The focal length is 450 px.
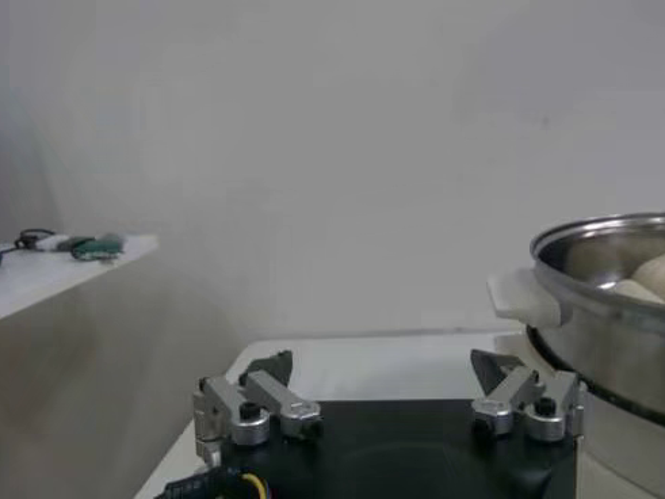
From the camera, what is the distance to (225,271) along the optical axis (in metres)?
0.762

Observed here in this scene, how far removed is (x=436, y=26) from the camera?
0.615 m

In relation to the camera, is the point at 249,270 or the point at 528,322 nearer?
the point at 528,322

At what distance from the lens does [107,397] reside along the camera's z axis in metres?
0.856

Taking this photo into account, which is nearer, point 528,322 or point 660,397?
point 660,397

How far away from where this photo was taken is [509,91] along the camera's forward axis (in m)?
0.619

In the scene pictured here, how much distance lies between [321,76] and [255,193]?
20.6 centimetres

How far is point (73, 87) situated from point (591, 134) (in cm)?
79.4

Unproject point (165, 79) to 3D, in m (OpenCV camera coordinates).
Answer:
(-0.255, -0.261, 0.700)

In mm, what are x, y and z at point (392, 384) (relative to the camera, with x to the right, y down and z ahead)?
(80, 181, 591)

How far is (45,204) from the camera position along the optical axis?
2.579 ft

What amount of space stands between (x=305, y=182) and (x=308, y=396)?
1.050 feet

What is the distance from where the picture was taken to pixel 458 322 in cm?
71.9

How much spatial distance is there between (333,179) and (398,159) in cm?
10.5

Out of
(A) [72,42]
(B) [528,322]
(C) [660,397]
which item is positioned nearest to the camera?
(C) [660,397]

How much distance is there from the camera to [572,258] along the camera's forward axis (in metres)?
0.421

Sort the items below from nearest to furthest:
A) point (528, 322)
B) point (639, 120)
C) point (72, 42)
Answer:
point (528, 322) → point (639, 120) → point (72, 42)

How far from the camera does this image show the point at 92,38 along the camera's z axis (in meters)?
0.704

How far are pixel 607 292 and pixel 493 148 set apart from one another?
0.428 meters

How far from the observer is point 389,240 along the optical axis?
704 mm

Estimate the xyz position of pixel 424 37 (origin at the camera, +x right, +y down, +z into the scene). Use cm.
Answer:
(13.1, -29.9, 62.1)

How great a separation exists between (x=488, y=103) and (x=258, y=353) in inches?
20.38

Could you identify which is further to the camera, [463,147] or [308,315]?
[308,315]
